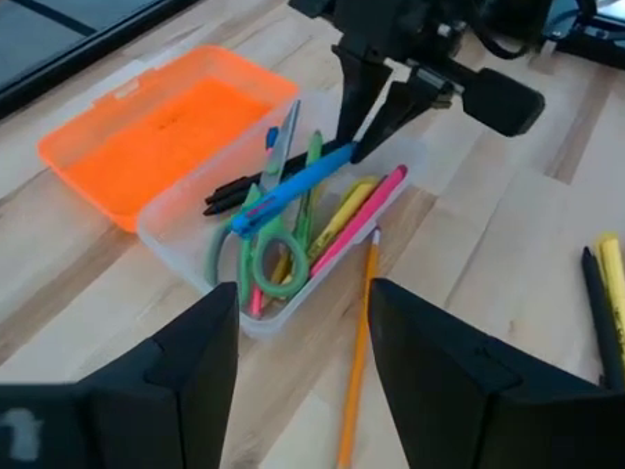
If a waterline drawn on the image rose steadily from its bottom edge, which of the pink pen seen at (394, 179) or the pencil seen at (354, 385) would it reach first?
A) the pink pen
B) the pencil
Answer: B) the pencil
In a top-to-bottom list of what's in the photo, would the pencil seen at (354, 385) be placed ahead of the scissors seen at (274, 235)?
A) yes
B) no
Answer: B) no
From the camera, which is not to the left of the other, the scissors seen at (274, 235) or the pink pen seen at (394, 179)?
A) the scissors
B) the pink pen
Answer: B) the pink pen
